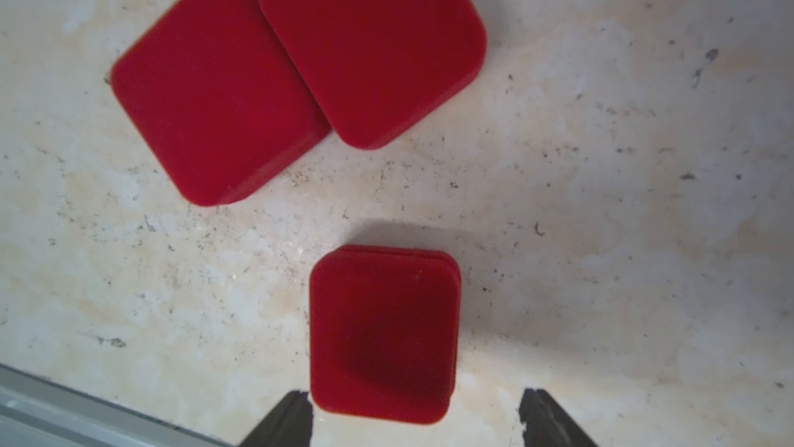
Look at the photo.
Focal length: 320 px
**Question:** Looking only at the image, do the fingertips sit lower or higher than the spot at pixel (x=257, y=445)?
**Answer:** higher

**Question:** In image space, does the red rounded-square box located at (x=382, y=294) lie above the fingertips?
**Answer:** yes

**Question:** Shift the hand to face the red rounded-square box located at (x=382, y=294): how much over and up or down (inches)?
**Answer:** left: 0.5 in; up: 0.7 in

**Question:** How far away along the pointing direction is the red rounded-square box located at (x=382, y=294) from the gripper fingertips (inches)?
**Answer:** about 0.8 in

